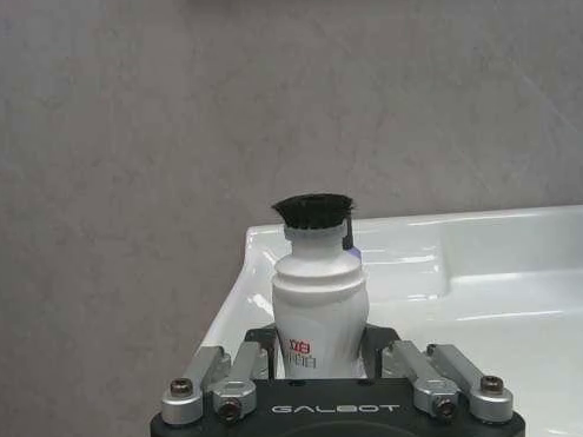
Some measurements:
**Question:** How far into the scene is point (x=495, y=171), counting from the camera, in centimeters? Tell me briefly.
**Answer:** Point (x=495, y=171) appears at a camera distance of 52.2 centimeters.

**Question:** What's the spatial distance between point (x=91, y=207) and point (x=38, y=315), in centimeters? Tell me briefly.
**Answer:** The distance from point (x=91, y=207) to point (x=38, y=315) is 16.2 centimeters.

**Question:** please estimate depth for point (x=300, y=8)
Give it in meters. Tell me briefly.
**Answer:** Seen from the camera, point (x=300, y=8) lies at a depth of 0.497 meters.

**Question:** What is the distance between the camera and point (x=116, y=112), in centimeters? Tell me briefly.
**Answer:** Looking through the camera, point (x=116, y=112) is about 52.9 centimeters away.

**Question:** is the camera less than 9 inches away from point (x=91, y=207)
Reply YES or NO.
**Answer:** NO

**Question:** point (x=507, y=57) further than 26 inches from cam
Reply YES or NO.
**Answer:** NO

